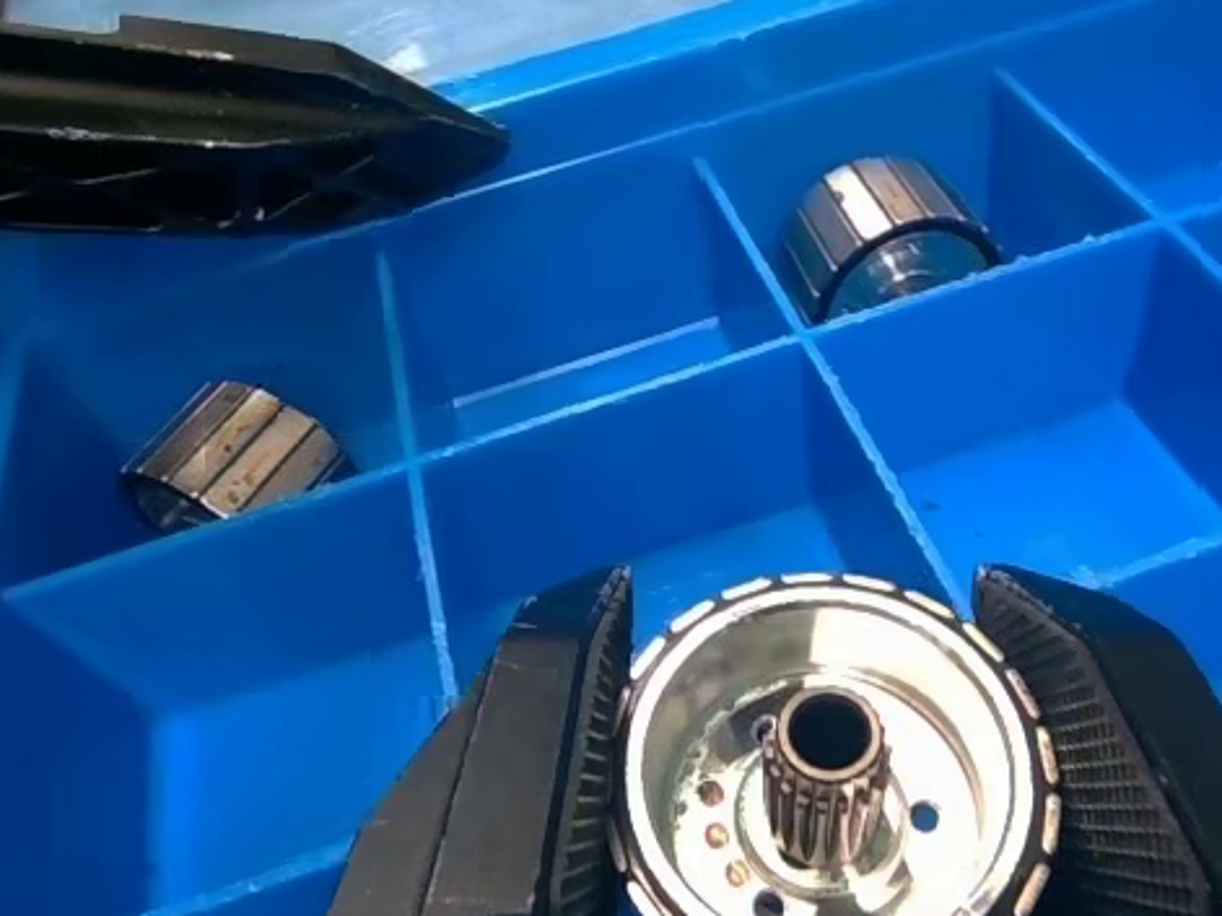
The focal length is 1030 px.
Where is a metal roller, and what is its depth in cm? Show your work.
Position in the image: (239, 450)
Opposite edges: (125, 487), (309, 418)
Span in the image = √((309 − 125)² + (487 − 418)²) = 197 px
Real span ≈ 2.8 cm
Distance = focal length × real span ÷ span in the image = 1030 × 2.8 ÷ 197 = 14.6 cm
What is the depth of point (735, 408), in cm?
14.7
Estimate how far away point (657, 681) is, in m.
0.085
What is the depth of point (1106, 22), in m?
0.178
